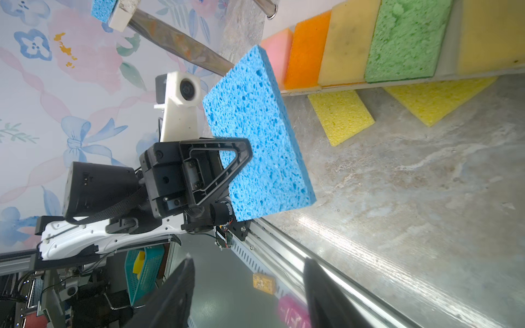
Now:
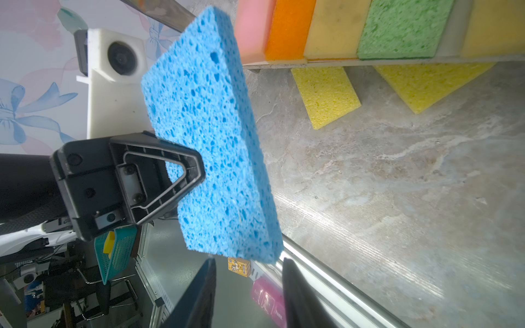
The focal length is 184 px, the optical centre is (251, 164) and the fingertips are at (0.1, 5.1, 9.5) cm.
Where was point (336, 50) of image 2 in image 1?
[346, 76]
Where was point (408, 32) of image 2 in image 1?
[406, 58]
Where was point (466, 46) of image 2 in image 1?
[459, 65]
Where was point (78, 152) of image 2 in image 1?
[161, 150]
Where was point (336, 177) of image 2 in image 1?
[357, 189]
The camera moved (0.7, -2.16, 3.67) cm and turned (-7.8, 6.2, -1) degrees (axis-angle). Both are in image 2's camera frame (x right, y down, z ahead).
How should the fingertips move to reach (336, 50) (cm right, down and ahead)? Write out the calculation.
Same point in image 1: (346, 76)
Lens distortion: small
Corrected for the turn = (346, 76) rotated by (7.8, -6.2, 1) degrees = (330, 50)
Shift in x = 330 - 336 = -6 px, too small to triangulate
Depth ~ 23.5 cm
Right of the camera ~ 10.9 cm
Down from the camera ~ -13.6 cm
From the fingertips = (right, down, depth) - fingertips = (10.9, -13.6, 23.5) - (0.1, 5.1, 9.5) = (10.8, -18.7, 14.0) cm
Would closing now pinch that exact spot? no
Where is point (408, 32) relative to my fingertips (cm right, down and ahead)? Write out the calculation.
Same point in image 1: (406, 58)
Lens distortion: small
Corrected for the turn = (406, 58) rotated by (7.8, -6.2, 1) degrees = (388, 35)
Shift in x = 388 - 408 = -20 px
Pixels from centre = 388 - 251 = 137 px
Depth = (focal length * move right - pixels from centre * move ahead) / shift = (184 * 0.7 - 137 * 3.67) / (-20) = (128.8 - 502.79) / (-20) = -373.99 / (-20) = 18.7 cm
Right of the camera ~ 16.0 cm
Down from the camera ~ -12.5 cm
From the fingertips = (right, down, depth) - fingertips = (16.0, -12.5, 18.7) - (0.1, 5.1, 9.5) = (15.9, -17.6, 9.2) cm
Would closing now pinch that exact spot? no
